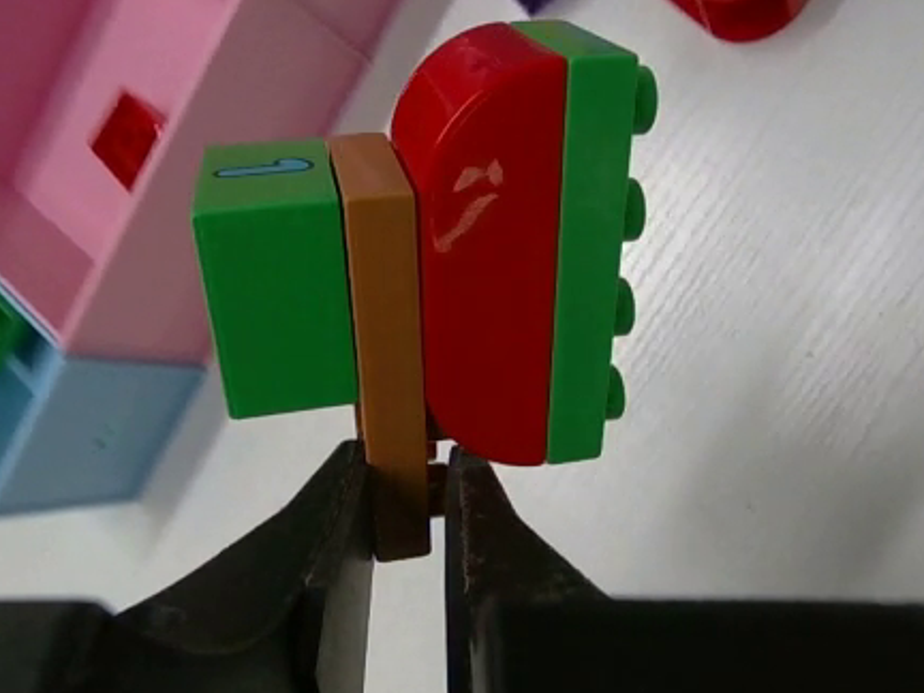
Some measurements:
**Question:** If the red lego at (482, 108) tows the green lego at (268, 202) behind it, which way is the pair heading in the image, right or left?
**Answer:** right

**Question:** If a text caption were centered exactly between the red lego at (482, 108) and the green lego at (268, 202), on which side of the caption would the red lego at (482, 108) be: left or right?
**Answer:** right

